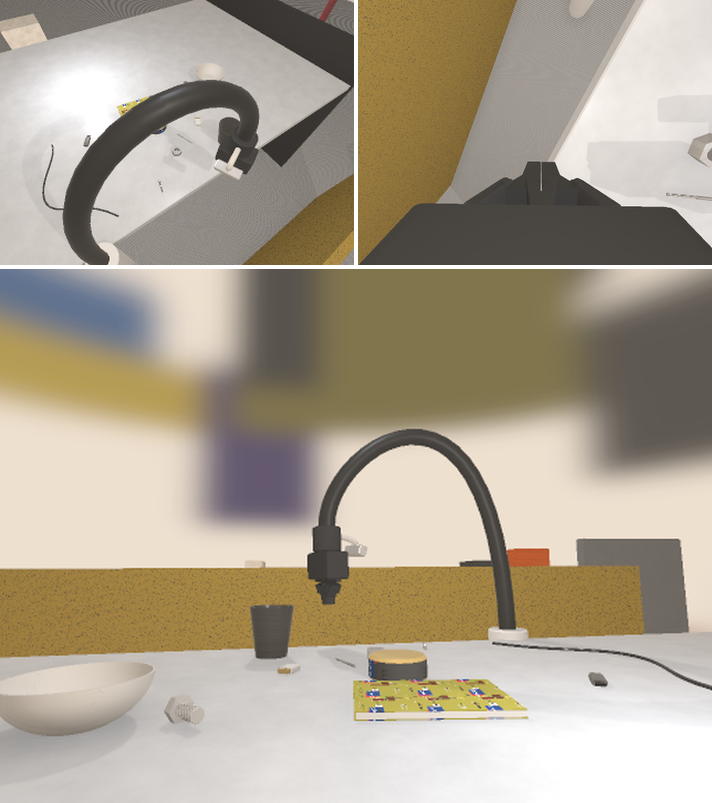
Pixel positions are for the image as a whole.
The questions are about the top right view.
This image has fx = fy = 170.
- How far back from the lens is the nut located at (701, 149) (inches)? A rough figure will do. Reply in plain English.
- The camera is separated from the nut located at (701, 149) by 8 inches.
- distance camera the surface at (553, 44)
Give it in inches. A rough figure will do. Reply in plain English.
- The camera is separated from the surface at (553, 44) by 37 inches.
- Please estimate how far the nut located at (701, 149) lies from the surface at (553, 44). Give it in inches. A rough figure will do. Reply in plain English.
- Measured in 3D, the distance from the nut located at (701, 149) to the surface at (553, 44) is 35 inches.
- please estimate depth for the surface at (595, 141)
Give it in inches. A rough figure will do. Reply in plain English.
- Along the camera's viewing axis, the surface at (595, 141) is 8 inches out.
- Measure the straight-line distance from the surface at (428, 54) to the surface at (420, 177). Give it in inches. A rough figure will do. Reply in plain English.
- The estimated distance from the surface at (420, 177) to the surface at (428, 54) is 19 inches.
- Checking: how far is the surface at (603, 25) from my camera right now (inches)? A rough figure will do. Reply in plain English.
- The range from the camera to the surface at (603, 25) is 35 inches.
